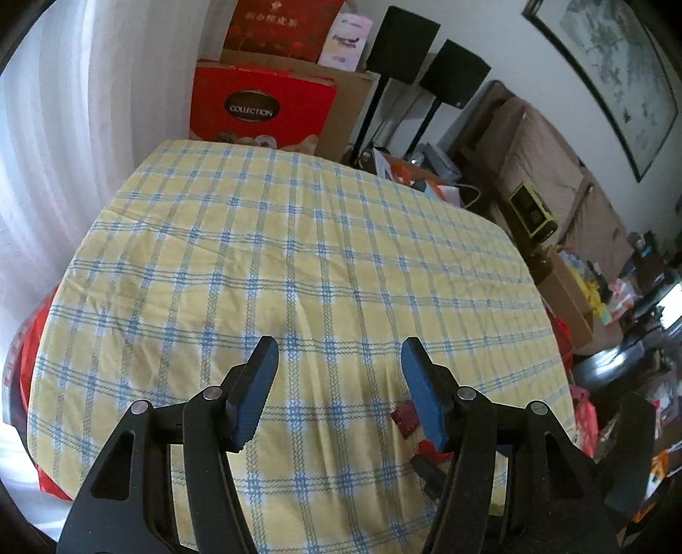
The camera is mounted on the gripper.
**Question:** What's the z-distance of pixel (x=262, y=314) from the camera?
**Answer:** The camera is 7.2in from pixel (x=262, y=314).

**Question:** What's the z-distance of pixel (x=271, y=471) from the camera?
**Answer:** The camera is 4.7in from pixel (x=271, y=471).

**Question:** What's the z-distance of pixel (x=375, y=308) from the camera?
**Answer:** The camera is 8.7in from pixel (x=375, y=308).

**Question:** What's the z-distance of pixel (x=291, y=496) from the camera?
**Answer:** The camera is 4.4in from pixel (x=291, y=496).

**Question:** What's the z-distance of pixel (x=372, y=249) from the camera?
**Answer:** The camera is 10.4in from pixel (x=372, y=249).

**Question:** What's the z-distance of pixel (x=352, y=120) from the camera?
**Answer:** The camera is 23.3in from pixel (x=352, y=120).

